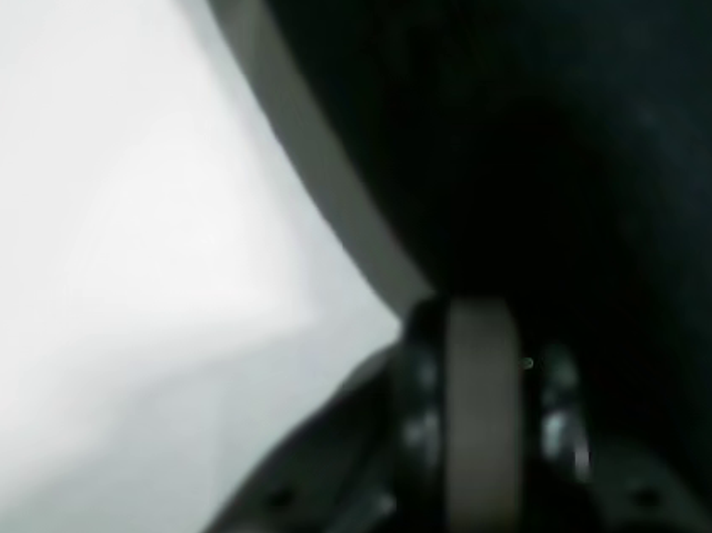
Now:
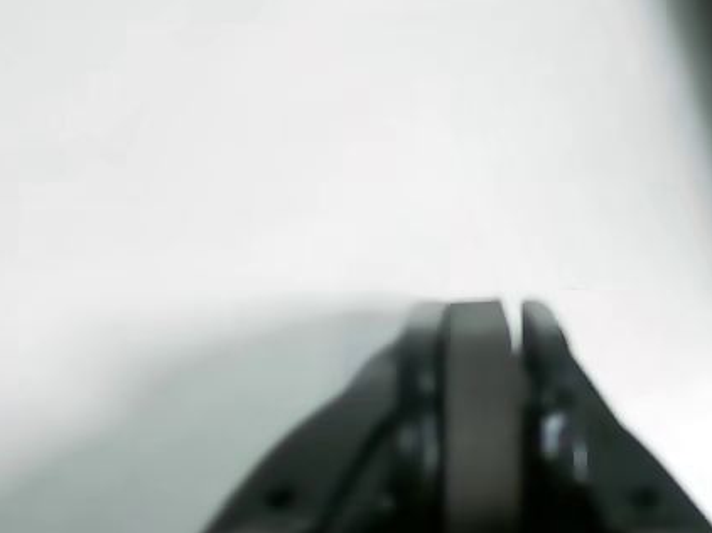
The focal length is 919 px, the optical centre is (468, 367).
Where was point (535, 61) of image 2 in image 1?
[32, 126]
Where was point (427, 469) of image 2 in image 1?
on the gripper
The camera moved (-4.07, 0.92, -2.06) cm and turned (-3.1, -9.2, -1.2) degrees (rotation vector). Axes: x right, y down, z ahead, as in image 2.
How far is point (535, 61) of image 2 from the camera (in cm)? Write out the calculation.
Same point in image 1: (32, 126)
Lens distortion: small
Corrected for the turn = (32, 126) rotated by (3.1, 9.2, 1.2) degrees = (201, 81)
Parallax in x = 201 - 535 = -334 px
Pixels from centre = 201 - 468 = -267 px
Depth = (focal length * move right - pixels from centre * move ahead) / parallax = (919 * (-4.07) - (-267) * (-2.06)) / (-334) = (-3740.33 - 550.02) / (-334) = -4290.35 / (-334) = 12.8 cm
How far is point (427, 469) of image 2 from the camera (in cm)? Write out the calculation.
Same point in image 1: it moves with the camera, so can't triangulate
Estimated depth: about 9.6 cm
